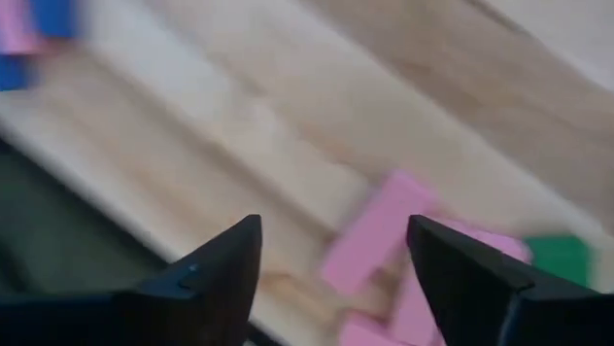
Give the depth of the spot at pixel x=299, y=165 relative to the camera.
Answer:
17.8 centimeters
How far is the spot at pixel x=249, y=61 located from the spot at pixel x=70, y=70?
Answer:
11.9 centimeters
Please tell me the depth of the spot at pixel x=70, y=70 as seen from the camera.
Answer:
19.5 centimeters
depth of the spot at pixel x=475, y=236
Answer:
16.2 centimeters
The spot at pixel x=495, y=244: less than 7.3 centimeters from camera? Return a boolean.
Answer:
false
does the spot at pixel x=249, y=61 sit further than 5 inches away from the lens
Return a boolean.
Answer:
true
